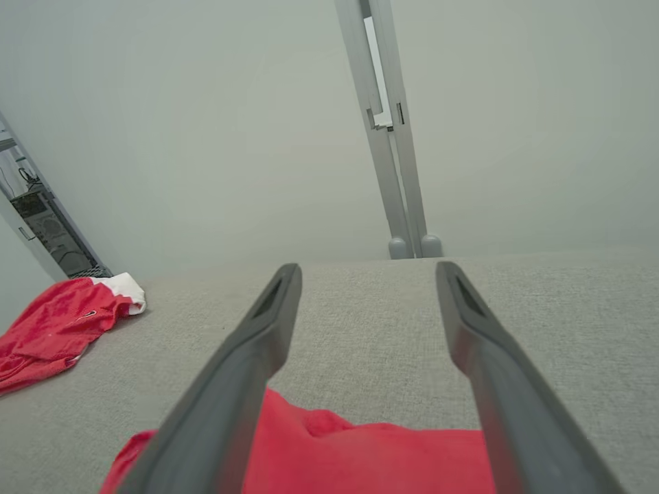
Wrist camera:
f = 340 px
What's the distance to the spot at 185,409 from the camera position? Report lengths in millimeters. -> 64 millimetres.
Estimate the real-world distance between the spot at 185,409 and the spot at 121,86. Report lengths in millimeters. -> 887 millimetres.
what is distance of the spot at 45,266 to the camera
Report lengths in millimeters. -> 863 millimetres.
